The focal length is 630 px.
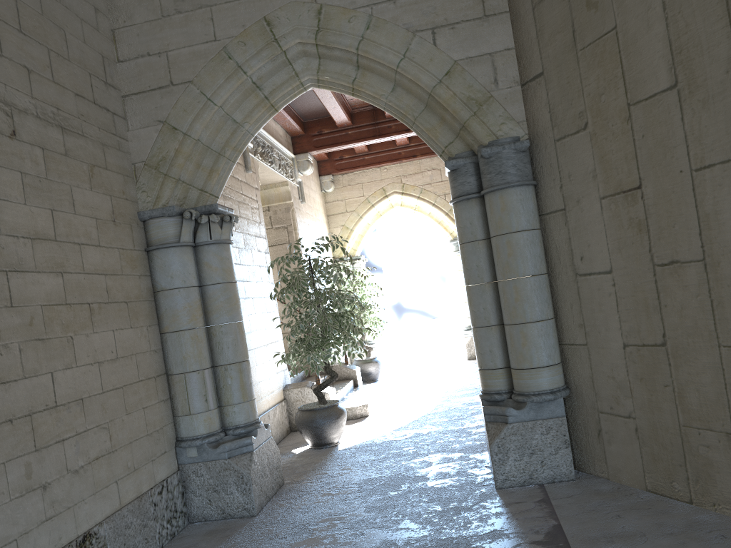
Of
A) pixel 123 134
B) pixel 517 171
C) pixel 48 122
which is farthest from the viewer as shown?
pixel 123 134

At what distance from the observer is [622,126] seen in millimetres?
2706

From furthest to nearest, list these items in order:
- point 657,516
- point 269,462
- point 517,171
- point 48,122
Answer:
point 269,462, point 517,171, point 48,122, point 657,516

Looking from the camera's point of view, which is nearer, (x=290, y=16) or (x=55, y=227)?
(x=55, y=227)

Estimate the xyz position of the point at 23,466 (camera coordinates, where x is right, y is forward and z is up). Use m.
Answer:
(-1.25, 2.30, -0.59)

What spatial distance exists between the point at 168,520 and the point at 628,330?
96.2 inches

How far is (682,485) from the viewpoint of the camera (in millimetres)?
2689

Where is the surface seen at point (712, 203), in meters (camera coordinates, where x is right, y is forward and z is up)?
(1.29, 2.36, 0.37)

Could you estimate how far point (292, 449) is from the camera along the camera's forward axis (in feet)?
16.3

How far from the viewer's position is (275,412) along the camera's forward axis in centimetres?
529

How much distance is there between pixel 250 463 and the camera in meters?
3.47

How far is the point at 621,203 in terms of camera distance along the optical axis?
2778mm

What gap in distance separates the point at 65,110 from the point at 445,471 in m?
2.75

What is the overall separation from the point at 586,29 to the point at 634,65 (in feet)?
1.14

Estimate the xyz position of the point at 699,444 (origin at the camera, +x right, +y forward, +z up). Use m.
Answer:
(1.36, 2.58, -0.58)

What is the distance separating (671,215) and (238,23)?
2.39m

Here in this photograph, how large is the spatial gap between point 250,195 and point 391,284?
5.62 metres

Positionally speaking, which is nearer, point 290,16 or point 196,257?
point 290,16

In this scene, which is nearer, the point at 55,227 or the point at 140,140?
the point at 55,227

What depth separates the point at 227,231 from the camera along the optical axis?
12.0ft

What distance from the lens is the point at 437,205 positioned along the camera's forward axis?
9.04 metres

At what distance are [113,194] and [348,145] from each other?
4691 mm

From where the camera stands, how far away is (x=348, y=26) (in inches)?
130
